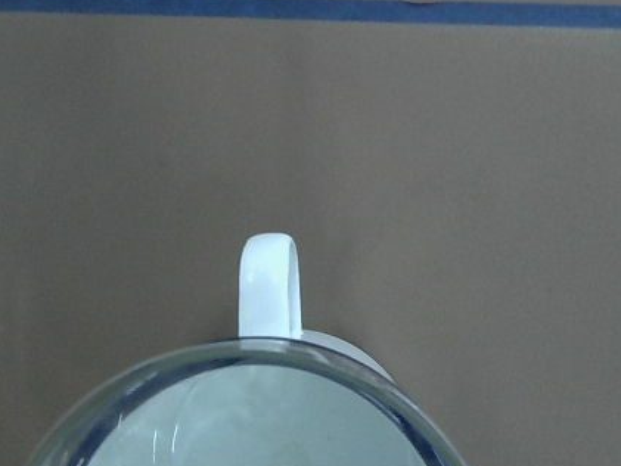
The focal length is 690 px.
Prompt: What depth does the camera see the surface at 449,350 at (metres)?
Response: About 0.269 m from the camera.

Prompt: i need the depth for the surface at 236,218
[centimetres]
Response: The surface at 236,218 sits about 27.6 cm away.

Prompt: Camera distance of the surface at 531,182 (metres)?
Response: It's roughly 0.270 m from the lens.

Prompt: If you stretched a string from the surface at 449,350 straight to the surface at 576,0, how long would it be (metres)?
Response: roughly 0.149 m

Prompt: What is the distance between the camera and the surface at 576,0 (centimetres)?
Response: It's 27.2 cm away.

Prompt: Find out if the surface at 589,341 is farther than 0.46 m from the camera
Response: no

